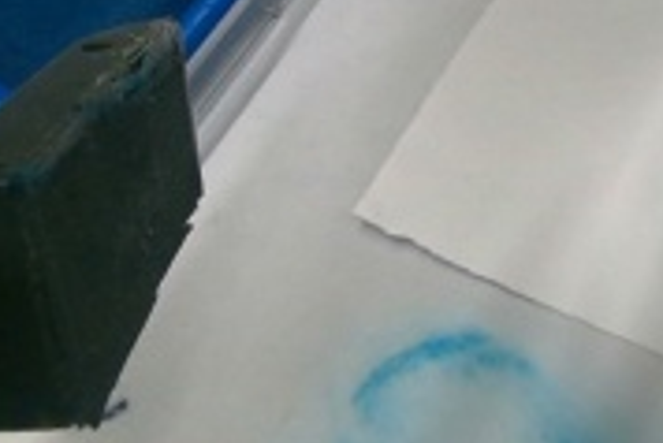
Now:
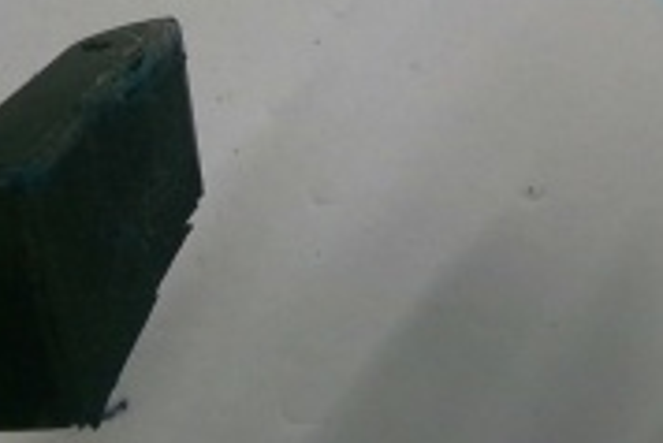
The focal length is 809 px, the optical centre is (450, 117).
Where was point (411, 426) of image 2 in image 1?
out of view
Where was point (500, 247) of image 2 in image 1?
out of view
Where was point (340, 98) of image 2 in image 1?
out of view
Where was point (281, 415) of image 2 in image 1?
out of view
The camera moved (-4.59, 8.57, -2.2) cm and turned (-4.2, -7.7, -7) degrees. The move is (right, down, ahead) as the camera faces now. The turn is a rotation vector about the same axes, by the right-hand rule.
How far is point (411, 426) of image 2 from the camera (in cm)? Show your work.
Match in image 1: out of view, so can't triangulate
Depth ~ 11.9 cm
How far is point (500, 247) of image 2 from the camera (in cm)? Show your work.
Match in image 1: out of view, so can't triangulate
Depth ~ 13.0 cm
